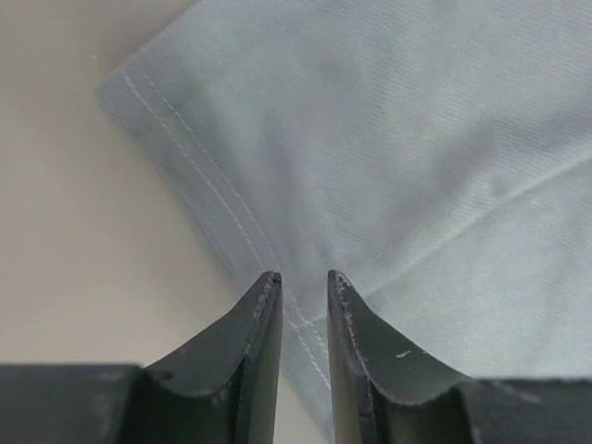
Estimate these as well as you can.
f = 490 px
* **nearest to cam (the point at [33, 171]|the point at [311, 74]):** The point at [311, 74]
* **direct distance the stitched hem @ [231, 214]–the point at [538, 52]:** 12.2 centimeters
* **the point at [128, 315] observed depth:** 21.4 centimeters
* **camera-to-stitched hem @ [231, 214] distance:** 19.2 centimeters
